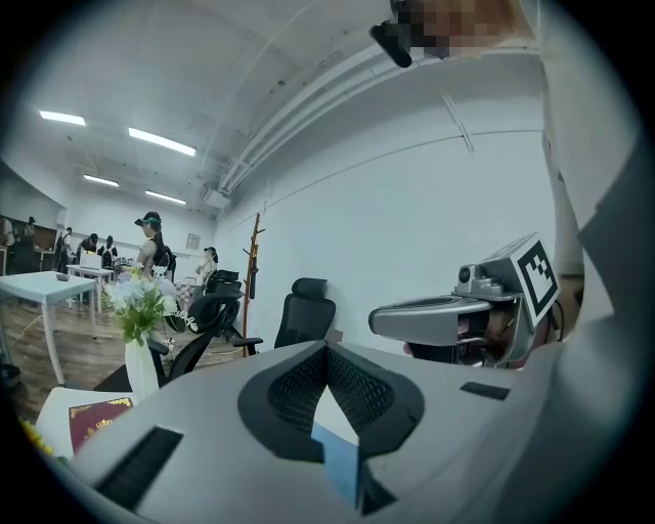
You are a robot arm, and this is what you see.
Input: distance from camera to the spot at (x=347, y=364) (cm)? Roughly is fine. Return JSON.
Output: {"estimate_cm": 7}
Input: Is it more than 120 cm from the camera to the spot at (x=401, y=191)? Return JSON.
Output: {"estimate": false}
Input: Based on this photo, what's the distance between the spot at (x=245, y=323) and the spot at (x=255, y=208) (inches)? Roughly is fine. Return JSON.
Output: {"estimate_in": 80}
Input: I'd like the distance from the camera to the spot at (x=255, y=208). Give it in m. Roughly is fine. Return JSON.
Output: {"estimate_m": 2.51}
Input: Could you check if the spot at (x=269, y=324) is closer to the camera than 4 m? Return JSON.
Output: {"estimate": true}
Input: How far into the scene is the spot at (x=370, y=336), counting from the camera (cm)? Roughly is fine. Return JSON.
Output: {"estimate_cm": 94}
